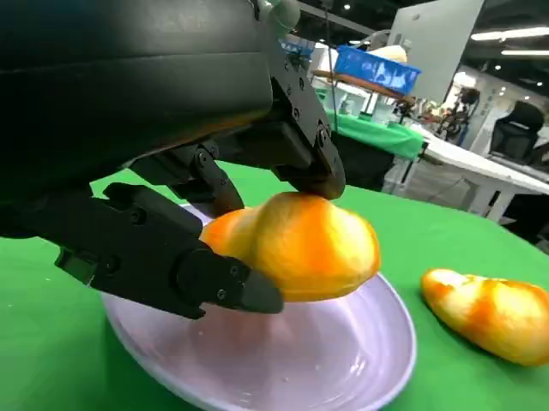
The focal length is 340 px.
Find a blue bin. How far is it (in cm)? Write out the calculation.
Location: (357, 63)
Edge pixels: (338, 58), (415, 82)
Size in pixels = sqrt((415 - 338)^2 + (82 - 58)^2) = 81 px
Actual size: about 22.4 cm
Distance from the camera = focal length * actual size / size in pixels = 340 * 22.4 / 81 = 94.0 cm
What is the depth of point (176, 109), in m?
0.066
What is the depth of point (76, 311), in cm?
18.2
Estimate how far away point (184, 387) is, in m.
0.132
